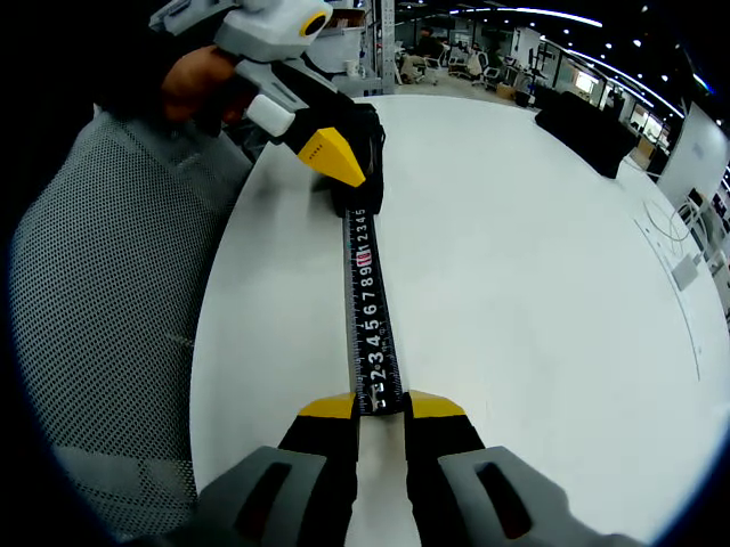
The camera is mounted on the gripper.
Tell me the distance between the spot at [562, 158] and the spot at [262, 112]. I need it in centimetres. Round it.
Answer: 44cm
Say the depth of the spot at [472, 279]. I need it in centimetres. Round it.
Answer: 16cm
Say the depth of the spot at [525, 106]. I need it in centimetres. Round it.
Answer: 276cm
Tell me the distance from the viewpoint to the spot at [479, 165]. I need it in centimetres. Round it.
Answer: 25cm
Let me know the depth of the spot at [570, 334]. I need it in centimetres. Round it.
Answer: 13cm
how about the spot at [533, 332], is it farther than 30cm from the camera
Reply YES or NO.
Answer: NO
